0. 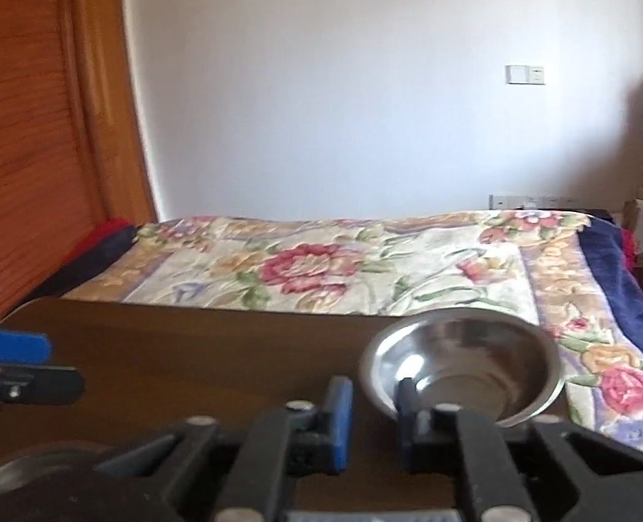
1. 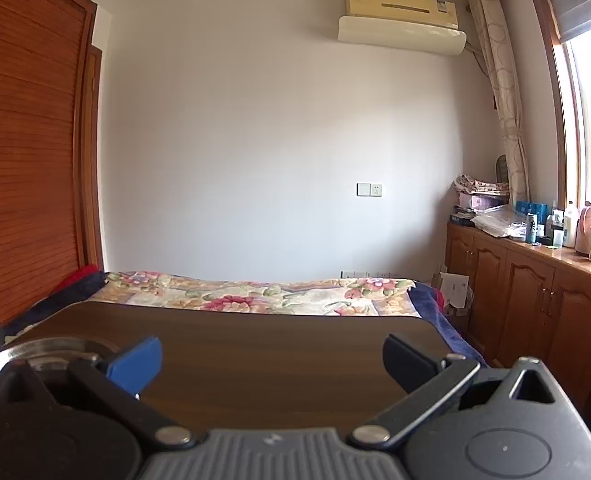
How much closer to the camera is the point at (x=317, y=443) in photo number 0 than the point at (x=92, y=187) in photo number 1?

194.8 centimetres.

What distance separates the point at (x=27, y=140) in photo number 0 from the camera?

103.5 centimetres.

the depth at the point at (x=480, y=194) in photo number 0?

193.1 centimetres.

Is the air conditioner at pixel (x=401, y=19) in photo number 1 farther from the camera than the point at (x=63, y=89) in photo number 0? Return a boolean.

True

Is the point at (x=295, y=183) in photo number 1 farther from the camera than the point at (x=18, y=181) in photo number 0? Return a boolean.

True

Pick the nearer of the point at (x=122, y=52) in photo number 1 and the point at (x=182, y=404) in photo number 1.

The point at (x=182, y=404) in photo number 1.

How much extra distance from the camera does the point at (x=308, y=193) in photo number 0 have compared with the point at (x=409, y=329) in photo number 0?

186.1 centimetres.

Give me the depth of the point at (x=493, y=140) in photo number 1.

203.6 centimetres.

